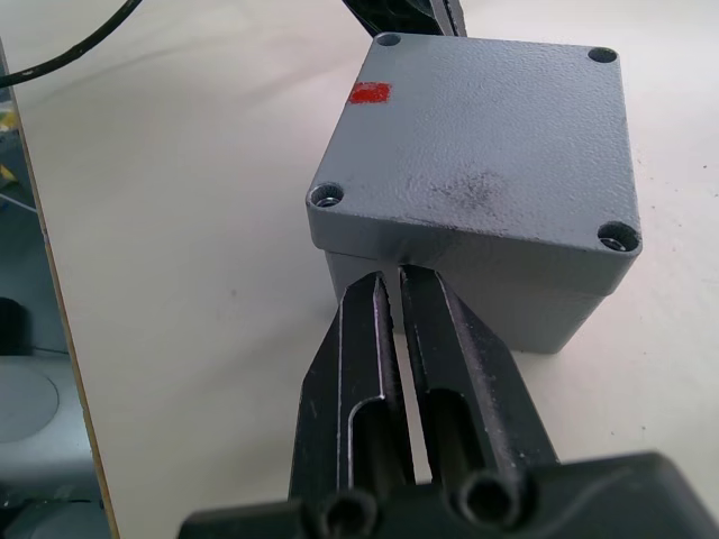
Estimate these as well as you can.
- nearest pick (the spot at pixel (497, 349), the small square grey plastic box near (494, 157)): The spot at pixel (497, 349).
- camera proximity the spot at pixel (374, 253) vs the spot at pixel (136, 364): The spot at pixel (374, 253).
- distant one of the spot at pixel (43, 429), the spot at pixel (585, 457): The spot at pixel (43, 429).
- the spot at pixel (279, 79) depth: 21.0 cm.
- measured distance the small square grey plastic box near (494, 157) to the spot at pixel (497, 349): 4.8 cm.
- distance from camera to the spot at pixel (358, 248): 10.5 cm.
